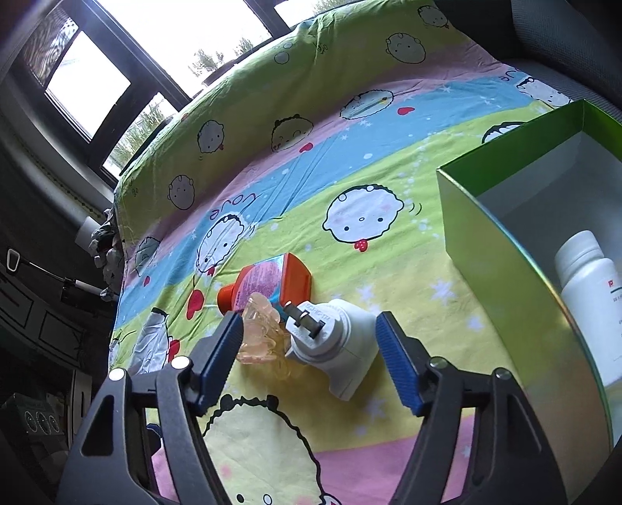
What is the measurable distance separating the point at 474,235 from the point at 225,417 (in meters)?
0.232

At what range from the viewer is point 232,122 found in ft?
1.377

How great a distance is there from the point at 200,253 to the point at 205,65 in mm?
1119

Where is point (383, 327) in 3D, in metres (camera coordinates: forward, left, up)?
(0.105, -0.033, -0.034)

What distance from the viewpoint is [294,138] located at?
40.6 cm

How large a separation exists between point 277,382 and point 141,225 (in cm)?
56.1

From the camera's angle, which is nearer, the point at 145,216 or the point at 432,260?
the point at 432,260

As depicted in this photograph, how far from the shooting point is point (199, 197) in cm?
47.7

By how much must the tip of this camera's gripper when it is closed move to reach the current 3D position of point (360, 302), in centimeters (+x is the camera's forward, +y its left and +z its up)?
(4.1, -3.4, 0.1)

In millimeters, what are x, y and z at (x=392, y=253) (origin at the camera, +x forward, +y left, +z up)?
(177, -62, 1)

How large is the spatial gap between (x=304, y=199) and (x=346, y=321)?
187 mm

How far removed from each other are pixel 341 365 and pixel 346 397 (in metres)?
0.024

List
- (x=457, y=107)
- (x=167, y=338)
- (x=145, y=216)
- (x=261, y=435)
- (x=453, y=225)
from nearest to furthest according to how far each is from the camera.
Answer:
(x=453, y=225), (x=261, y=435), (x=457, y=107), (x=167, y=338), (x=145, y=216)

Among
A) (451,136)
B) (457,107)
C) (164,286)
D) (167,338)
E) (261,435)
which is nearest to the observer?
(261,435)

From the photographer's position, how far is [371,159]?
0.823ft

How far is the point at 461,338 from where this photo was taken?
4.62 inches

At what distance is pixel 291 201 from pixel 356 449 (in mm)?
262

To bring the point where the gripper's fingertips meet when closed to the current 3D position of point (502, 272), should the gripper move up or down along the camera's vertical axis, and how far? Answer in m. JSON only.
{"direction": "up", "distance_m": 0.029}

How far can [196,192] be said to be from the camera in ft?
1.561

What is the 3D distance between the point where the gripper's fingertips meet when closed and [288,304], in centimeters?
1.7

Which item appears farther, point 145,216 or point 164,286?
point 145,216

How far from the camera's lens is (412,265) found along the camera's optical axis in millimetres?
162

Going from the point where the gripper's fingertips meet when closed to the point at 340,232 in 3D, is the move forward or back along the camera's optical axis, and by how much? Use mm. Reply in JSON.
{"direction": "forward", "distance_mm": 89}

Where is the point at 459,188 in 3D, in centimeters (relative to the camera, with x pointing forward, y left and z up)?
(8.6, -6.3, 2.8)

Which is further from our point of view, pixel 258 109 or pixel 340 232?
pixel 258 109

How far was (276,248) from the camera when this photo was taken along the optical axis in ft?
0.835

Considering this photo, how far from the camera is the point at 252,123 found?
0.422 metres
